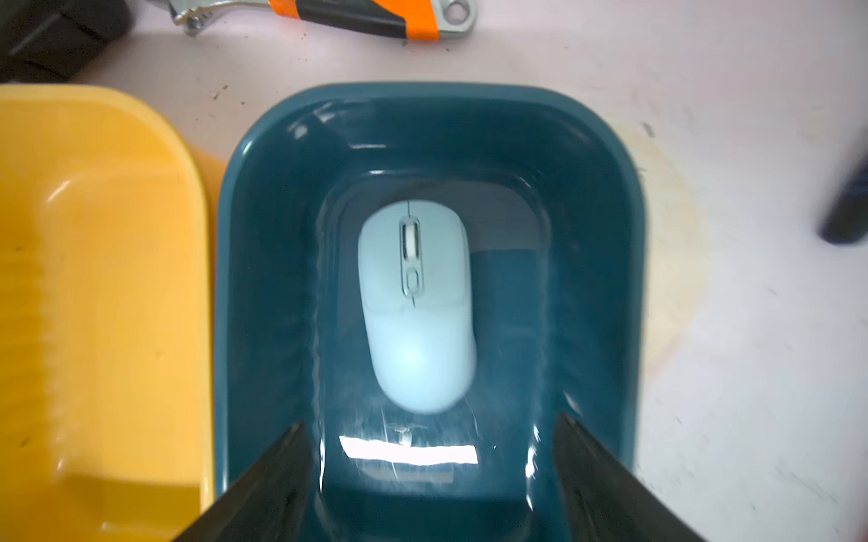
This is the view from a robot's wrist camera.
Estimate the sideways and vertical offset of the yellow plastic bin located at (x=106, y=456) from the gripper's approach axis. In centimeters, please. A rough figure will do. 21 centimeters to the left, 10 centimeters down
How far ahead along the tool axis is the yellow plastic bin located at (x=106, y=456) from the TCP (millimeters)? 58 millimeters
